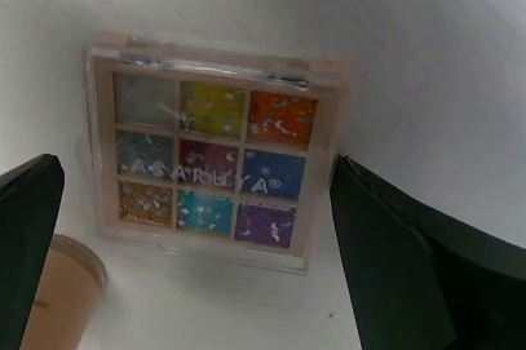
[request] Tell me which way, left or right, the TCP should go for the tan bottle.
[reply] Left.
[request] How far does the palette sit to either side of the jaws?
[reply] Right: 0.6 centimeters.
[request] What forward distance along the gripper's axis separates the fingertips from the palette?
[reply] Approx. 0.7 centimeters.
